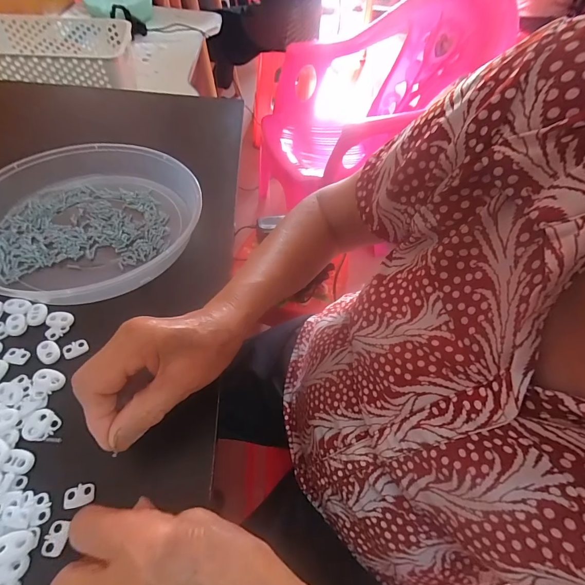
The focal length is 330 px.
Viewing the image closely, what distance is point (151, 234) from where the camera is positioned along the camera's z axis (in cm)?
38.2

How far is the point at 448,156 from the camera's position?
209mm

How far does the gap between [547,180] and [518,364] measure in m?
0.096

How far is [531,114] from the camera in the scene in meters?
0.171

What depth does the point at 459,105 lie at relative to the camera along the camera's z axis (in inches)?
8.16

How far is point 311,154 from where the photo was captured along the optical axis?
1.160 meters

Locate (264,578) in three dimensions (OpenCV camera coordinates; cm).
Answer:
(-1.4, 14.6, 17.1)

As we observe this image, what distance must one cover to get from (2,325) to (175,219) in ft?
0.644

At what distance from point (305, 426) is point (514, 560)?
20.9 cm

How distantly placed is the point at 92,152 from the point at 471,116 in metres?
0.428

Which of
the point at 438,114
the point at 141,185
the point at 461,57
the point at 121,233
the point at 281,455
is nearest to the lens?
the point at 438,114

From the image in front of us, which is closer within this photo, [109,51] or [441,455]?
[441,455]

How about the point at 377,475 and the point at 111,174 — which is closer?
the point at 377,475

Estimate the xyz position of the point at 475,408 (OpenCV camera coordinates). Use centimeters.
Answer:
(11.1, 7.1, 20.3)

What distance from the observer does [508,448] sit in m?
0.199

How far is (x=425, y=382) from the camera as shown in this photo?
23.1cm

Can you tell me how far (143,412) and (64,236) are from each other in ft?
0.853

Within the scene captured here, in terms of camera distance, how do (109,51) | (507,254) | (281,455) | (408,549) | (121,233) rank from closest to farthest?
(507,254) → (408,549) → (121,233) → (281,455) → (109,51)

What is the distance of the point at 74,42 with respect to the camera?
790 millimetres

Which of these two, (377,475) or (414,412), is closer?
(414,412)

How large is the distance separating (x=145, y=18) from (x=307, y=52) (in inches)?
21.14

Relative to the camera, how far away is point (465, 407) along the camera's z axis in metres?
0.209

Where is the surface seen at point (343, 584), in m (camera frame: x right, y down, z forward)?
(0.052, 0.298, 0.341)
